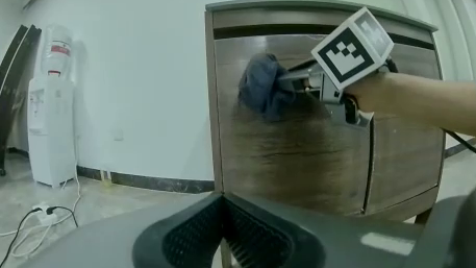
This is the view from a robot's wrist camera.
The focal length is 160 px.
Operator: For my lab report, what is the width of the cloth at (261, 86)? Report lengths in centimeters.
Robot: 11.0 cm
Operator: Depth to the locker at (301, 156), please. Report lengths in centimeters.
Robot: 31.0 cm
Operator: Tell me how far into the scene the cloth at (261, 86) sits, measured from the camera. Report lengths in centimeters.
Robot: 27.5 cm
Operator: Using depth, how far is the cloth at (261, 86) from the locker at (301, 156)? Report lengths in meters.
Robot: 0.179 m
